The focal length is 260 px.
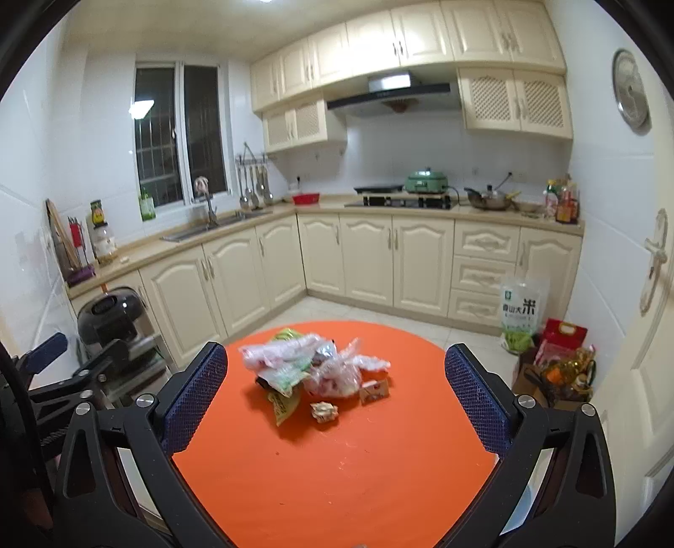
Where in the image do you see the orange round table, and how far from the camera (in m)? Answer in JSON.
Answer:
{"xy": [337, 472], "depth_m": 0.268}

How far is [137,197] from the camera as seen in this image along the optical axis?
4.716 ft

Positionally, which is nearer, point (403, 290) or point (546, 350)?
point (546, 350)

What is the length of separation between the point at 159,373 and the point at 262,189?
2.062m

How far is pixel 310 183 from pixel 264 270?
1.179 meters

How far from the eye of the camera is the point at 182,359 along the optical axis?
4.425 ft

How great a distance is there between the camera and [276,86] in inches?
74.05

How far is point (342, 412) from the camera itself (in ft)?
1.217

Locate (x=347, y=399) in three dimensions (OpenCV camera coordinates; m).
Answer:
(0.023, 0.212, 0.395)

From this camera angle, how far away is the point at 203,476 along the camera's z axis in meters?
0.248

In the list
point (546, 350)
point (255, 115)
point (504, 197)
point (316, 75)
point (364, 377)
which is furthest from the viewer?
point (255, 115)

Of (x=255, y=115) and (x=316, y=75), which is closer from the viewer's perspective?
(x=316, y=75)

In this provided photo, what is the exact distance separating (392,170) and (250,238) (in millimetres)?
1290

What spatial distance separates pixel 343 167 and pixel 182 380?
2456mm

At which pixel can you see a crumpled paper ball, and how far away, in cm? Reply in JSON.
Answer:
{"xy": [323, 411], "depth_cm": 35.1}

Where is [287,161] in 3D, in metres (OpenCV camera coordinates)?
(-0.495, -1.198, 2.611)

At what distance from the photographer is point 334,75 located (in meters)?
1.575

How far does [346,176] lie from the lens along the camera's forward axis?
2.334 m

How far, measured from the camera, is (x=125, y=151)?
1.274m
